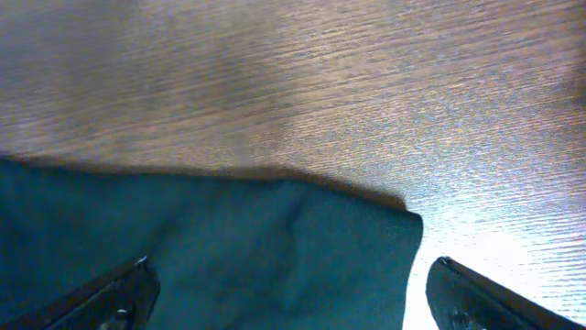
Estimate, in the real 3D scene, the distance from pixel 414,118 to pixel 258,146. about 9.6 cm
Work out how far pixel 516,41 is from pixel 347,197. about 13.1 cm
What's the camera depth reading for pixel 258,146? about 18.7 cm
Find the depth of pixel 414,118. about 17.6 cm
What's the z-distance of pixel 255,224 from the camera? about 18.9 cm
